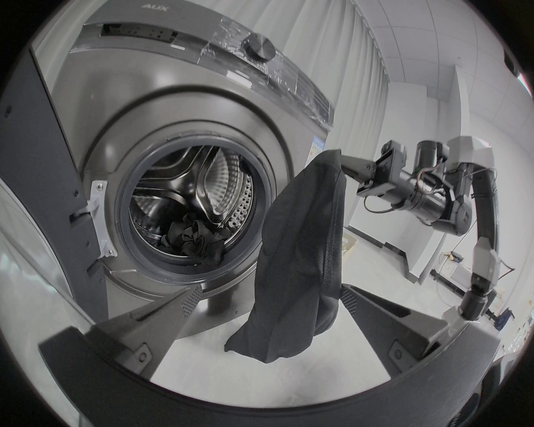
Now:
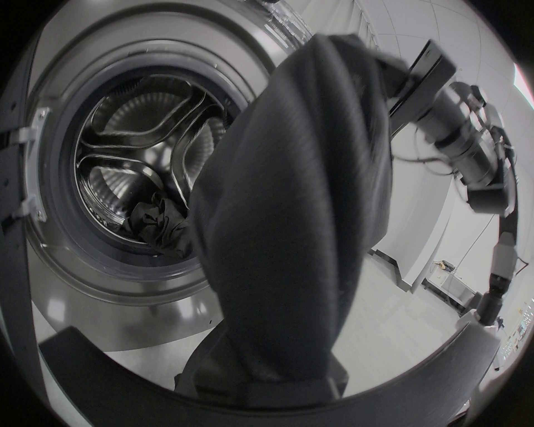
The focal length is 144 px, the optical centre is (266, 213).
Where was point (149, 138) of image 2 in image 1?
[174, 170]
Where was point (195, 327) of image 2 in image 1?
[223, 317]
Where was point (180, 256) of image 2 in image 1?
[216, 263]
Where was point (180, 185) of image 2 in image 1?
[202, 203]
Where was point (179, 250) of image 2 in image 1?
[215, 259]
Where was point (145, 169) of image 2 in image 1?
[173, 195]
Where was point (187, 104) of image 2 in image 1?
hidden
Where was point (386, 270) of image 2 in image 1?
[395, 262]
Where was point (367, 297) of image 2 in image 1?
[373, 289]
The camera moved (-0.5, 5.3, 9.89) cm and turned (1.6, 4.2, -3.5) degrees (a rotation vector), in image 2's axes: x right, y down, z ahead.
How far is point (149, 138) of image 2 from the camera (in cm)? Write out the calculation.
In image 1: (174, 170)
Lens distortion: too large to triangulate
Depth by eye ~ 29.2 cm
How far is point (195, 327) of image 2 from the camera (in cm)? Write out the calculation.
In image 1: (223, 317)
Lens distortion: too large to triangulate
Depth by eye ~ 32.1 cm
